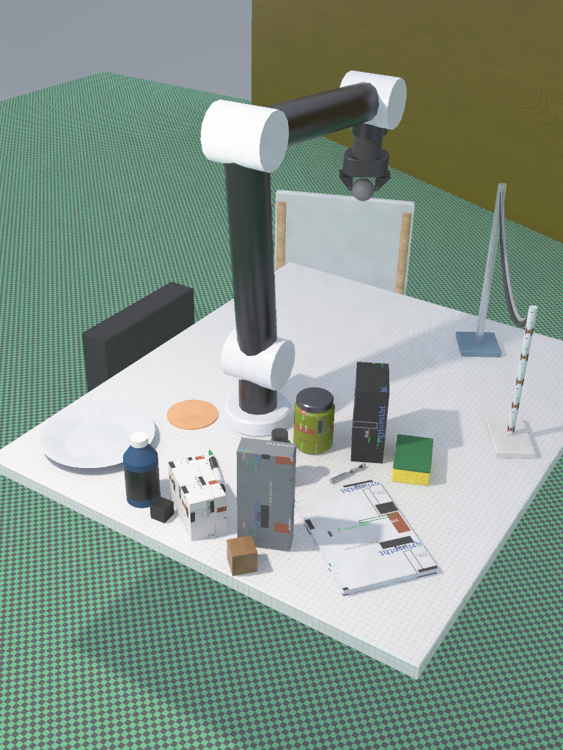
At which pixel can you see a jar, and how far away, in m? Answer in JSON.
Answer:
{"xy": [314, 420], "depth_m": 1.728}

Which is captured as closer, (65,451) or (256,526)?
(256,526)

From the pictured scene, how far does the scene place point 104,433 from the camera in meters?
1.816

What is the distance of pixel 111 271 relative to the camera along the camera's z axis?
4238 mm

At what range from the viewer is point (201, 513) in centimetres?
153.9

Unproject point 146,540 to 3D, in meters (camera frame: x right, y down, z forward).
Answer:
(-0.233, 0.286, 1.582)

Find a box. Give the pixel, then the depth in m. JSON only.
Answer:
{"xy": [370, 412], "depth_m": 1.696}

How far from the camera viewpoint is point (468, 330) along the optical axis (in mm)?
2211

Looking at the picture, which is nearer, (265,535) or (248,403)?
(265,535)

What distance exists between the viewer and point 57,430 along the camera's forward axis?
1807mm

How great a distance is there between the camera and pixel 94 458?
1746 millimetres

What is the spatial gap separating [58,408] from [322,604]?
6.689 ft

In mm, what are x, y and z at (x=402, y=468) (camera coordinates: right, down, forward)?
(223, 172, 1687)

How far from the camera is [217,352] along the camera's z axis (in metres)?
2.099

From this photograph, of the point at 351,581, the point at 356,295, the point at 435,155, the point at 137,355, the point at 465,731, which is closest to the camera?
the point at 351,581

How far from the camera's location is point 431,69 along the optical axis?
5.034 meters

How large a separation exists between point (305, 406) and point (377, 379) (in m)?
0.144

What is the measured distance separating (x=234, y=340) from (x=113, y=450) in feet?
1.030

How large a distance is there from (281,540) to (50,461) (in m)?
0.498
